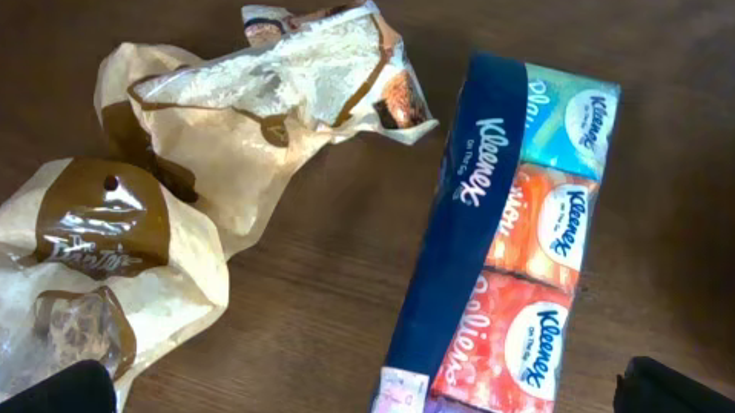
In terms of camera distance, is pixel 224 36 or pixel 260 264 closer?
pixel 260 264

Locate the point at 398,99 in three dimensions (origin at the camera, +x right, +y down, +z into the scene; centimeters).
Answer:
(1.5, -5.3, 24.7)

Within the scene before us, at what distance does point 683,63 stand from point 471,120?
18.3 centimetres

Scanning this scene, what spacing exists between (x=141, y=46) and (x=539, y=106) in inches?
8.29

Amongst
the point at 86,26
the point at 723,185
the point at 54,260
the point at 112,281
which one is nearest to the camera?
the point at 112,281

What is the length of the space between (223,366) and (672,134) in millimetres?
287

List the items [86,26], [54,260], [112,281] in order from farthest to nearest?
1. [86,26]
2. [54,260]
3. [112,281]

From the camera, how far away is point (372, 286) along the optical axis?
26.2cm

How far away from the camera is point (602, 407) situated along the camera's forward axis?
24.0 cm

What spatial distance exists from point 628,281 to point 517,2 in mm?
192

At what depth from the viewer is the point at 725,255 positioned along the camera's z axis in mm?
267

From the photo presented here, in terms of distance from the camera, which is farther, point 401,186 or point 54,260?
point 401,186

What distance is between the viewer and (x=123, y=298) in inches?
8.14

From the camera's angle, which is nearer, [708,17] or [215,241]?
[215,241]

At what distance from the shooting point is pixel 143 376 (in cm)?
24.7

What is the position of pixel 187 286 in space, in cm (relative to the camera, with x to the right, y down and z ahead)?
(-7.8, 3.5, 21.8)

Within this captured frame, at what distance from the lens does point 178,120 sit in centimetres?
24.6

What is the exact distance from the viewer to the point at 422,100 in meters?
0.26

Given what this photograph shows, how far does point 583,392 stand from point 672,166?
143 millimetres

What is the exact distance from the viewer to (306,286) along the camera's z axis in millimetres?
262

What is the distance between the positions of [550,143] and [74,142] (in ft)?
0.86

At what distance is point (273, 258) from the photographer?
26.8 centimetres

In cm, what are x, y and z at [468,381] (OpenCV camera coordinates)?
(3.9, 6.7, 18.8)
